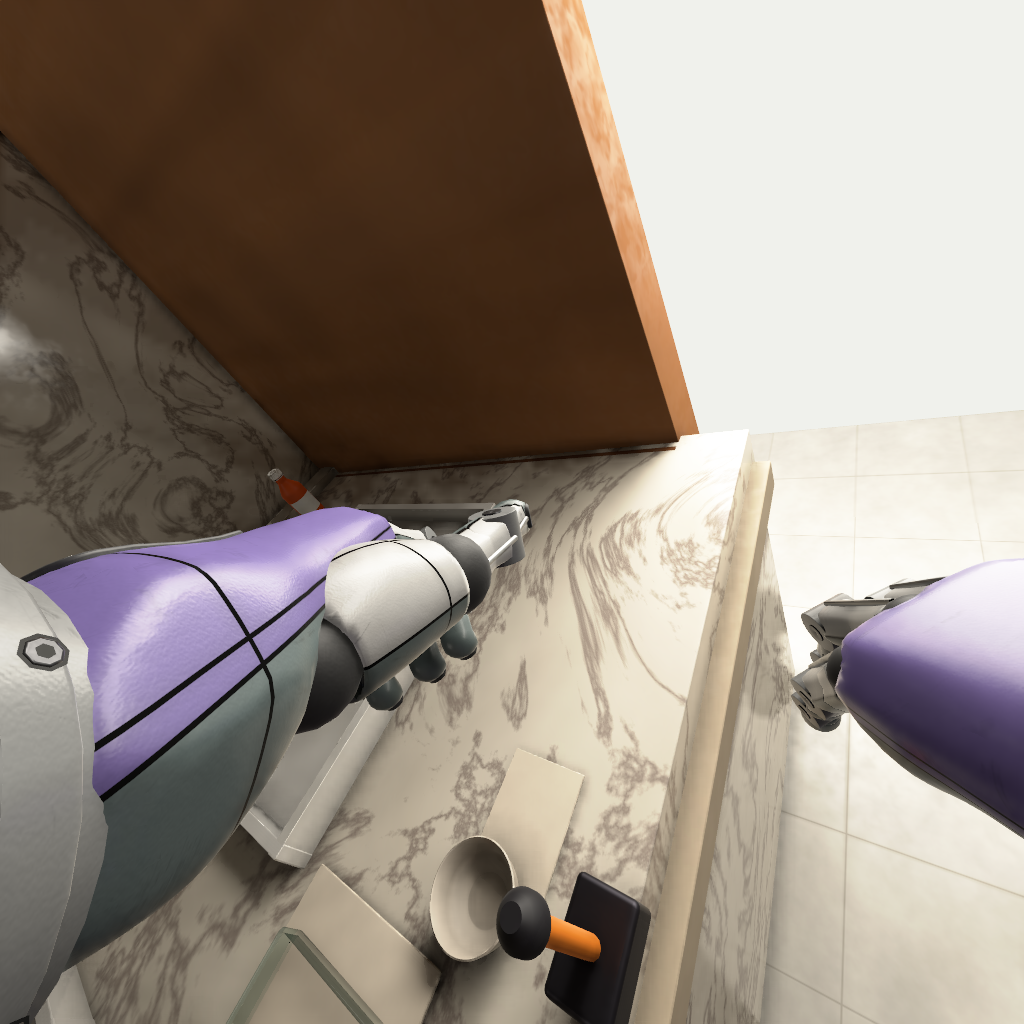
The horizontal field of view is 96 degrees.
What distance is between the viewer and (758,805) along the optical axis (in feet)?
2.949

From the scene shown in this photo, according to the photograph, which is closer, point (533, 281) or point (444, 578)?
point (444, 578)

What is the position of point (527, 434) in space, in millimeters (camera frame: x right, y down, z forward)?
(36, -178, 1048)

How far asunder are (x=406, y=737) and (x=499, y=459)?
67.5 cm

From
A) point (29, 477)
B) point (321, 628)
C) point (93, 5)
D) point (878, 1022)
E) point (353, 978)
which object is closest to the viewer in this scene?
point (321, 628)

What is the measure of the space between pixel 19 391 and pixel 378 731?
1200mm

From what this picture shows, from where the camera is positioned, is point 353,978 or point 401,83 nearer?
point 353,978

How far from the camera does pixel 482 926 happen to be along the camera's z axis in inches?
18.66

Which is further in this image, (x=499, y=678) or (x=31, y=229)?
(x=31, y=229)

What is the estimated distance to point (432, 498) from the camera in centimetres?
117.3

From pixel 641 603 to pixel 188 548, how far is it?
0.654 meters

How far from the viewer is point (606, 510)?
840 mm

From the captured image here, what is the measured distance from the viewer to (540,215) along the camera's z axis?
681 millimetres

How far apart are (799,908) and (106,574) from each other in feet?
4.771

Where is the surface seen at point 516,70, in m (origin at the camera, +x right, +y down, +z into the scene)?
(0.006, -0.548, 0.566)

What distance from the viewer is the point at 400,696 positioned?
7.06 inches

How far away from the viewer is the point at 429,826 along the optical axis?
1.904 ft

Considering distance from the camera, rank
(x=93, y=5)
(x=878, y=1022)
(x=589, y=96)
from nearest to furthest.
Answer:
(x=589, y=96), (x=93, y=5), (x=878, y=1022)

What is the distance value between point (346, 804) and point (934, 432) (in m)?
2.174

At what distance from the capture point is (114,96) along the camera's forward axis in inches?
33.38

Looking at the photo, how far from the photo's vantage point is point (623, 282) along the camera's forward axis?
0.701 meters

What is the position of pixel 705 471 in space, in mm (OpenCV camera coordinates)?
(337, -70, 793)

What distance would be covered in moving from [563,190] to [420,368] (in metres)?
0.501
